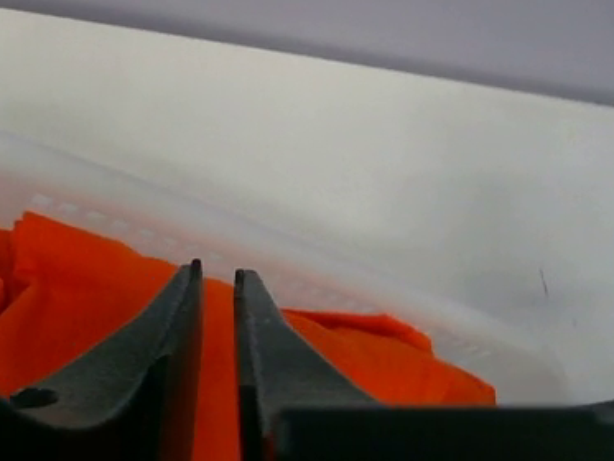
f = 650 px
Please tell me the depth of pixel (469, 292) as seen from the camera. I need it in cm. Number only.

49.3

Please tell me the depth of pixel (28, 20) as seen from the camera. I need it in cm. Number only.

32.8

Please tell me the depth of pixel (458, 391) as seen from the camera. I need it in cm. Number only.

31.9

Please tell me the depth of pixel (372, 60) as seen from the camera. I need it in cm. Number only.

48.0

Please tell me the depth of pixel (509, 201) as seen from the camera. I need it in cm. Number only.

54.5

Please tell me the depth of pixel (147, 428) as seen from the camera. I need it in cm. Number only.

7.9

